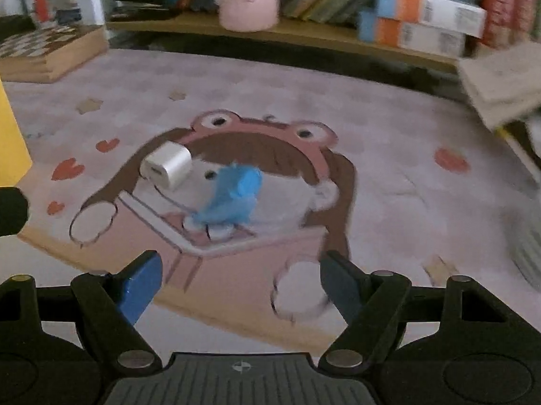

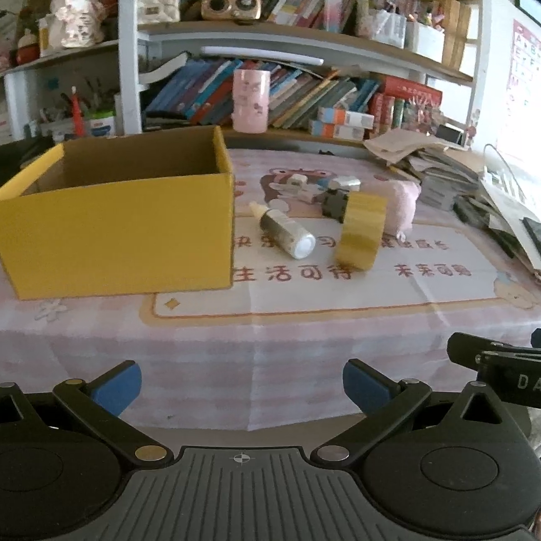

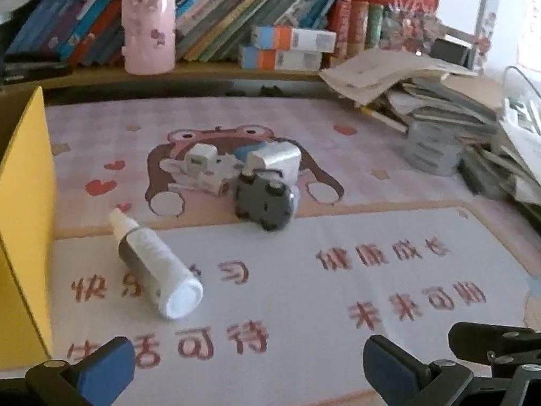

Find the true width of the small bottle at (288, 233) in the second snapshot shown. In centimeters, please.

Close to 3.4 cm.

